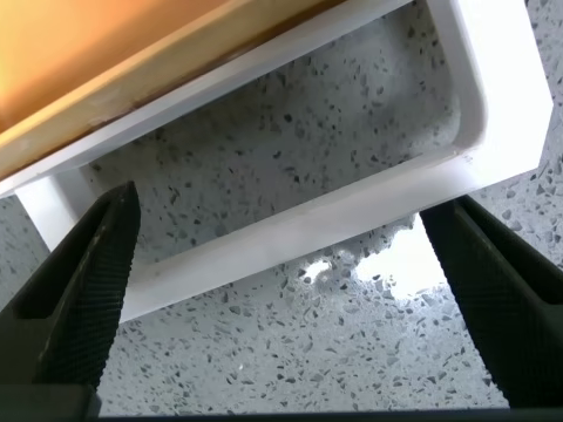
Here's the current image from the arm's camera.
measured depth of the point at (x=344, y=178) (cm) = 14.5
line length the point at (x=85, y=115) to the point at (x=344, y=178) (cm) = 9.2
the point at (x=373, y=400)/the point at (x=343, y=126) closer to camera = point at (x=343, y=126)
